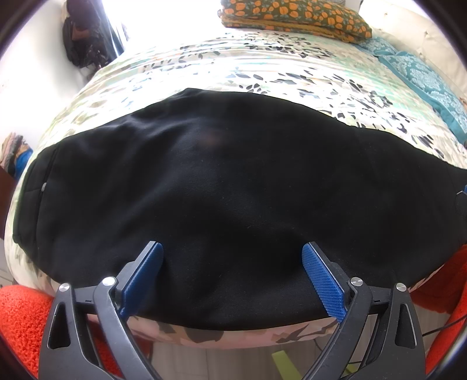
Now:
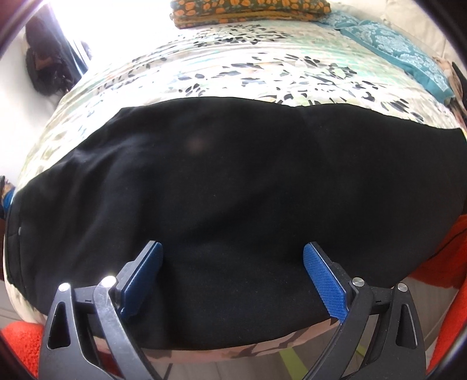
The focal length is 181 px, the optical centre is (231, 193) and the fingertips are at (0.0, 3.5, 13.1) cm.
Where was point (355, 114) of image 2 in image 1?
[394, 142]
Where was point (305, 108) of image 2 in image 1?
[357, 129]
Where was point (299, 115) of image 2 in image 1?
[353, 133]
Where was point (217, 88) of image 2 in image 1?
[277, 92]
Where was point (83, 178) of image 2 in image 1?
[142, 144]
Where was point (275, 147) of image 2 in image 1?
[337, 156]
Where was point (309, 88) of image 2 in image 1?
[356, 111]
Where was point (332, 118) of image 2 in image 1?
[378, 141]
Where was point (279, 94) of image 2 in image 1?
[333, 111]
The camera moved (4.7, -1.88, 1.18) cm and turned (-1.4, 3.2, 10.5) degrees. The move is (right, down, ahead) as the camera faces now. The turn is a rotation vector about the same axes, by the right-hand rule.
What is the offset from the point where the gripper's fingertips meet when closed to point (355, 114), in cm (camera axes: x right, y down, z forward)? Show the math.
Same point in image 1: (394, 142)
Lens distortion: too large to triangulate
Depth by eye ≈ 14.2 cm
Right of the camera ≈ 13.0 cm
Down from the camera ≈ -8.2 cm
From the fingertips = (right, down, depth) - fingertips = (13.0, -8.2, 14.2) - (0.0, 3.5, 13.1) = (13.0, -11.7, 1.1) cm
If I closed now, would that point be between the fingertips? no
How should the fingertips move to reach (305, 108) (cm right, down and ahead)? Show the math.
Same point in image 1: (357, 129)
Lens distortion: too large to triangulate
Depth by eye ≈ 15.5 cm
Right of the camera ≈ 7.4 cm
Down from the camera ≈ -8.5 cm
From the fingertips = (right, down, depth) - fingertips = (7.4, -8.5, 15.5) - (0.0, 3.5, 13.1) = (7.4, -12.0, 2.4) cm
If I closed now, would that point be between the fingertips? no
